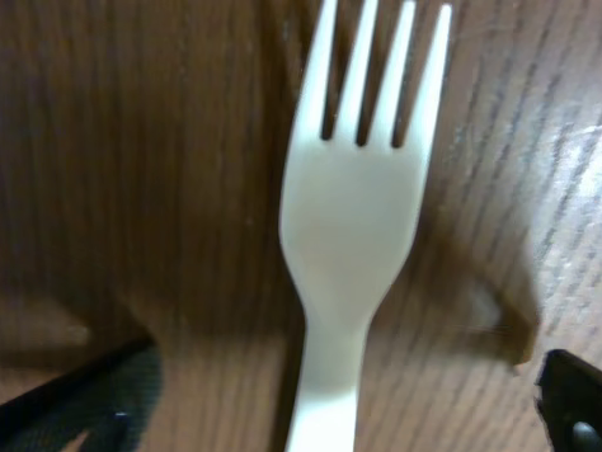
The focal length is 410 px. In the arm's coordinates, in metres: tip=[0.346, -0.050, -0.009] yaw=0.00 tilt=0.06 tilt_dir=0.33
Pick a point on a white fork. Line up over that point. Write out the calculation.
White fork: at (352, 184)
Spot straight below the gripper: (345, 367)
Error right in the image ≈ 0.001 m
Error up in the image ≈ 0.046 m
Image right, in the arm's axes = (cos(yaw), sin(yaw)) = (cos(0.00), sin(0.00)) = (1.000, 0.000)
Image up, in the arm's axes = (-sin(yaw), cos(yaw)) = (0.000, 1.000)
Move = error right × image right + error up × image up = 0.001 × (1.000, 0.000) + 0.046 × (0.000, 1.000) = (0.001, 0.046) m
Goal = tip + move = (0.346, -0.050) + (0.001, 0.046) = (0.347, -0.004) m
Length of the move = √(0.001² + 0.046²) = 0.046 m
Lined up to begin with (within 0.02 m)? 0.046 ≥ 0.02, so no
